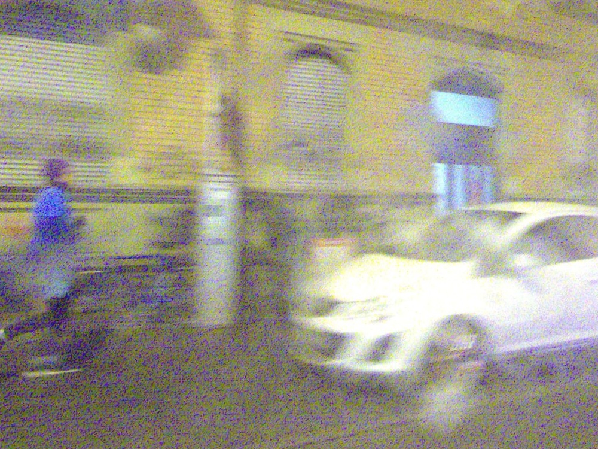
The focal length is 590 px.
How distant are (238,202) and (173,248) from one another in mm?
980

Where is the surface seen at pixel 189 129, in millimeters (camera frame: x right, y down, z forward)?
(-1348, -1147, 7491)

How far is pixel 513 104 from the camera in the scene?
32.5ft

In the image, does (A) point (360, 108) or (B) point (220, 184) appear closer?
(B) point (220, 184)

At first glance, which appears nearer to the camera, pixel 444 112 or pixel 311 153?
pixel 311 153

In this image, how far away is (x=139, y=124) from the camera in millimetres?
7229

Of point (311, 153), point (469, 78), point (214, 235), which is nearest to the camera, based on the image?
point (214, 235)

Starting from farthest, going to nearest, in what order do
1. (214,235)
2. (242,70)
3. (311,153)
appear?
(311,153), (242,70), (214,235)

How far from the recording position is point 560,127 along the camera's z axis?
10429 mm

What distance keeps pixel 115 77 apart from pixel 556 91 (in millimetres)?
7607

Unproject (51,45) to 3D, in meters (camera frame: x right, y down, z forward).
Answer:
(-2.80, -1.97, 7.01)

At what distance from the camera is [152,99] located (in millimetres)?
7294

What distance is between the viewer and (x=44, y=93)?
7.01 m

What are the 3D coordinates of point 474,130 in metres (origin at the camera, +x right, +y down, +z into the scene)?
(3.02, -1.54, 9.80)

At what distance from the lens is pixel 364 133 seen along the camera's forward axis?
8.67 meters

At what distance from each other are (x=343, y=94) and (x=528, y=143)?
146 inches

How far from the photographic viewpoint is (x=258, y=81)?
7923 millimetres

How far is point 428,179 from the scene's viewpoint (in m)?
9.17

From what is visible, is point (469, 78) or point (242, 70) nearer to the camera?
point (242, 70)

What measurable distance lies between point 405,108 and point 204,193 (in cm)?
366

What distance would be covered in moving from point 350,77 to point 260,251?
2.84m

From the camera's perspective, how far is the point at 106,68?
285 inches

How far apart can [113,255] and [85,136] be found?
1.40 metres
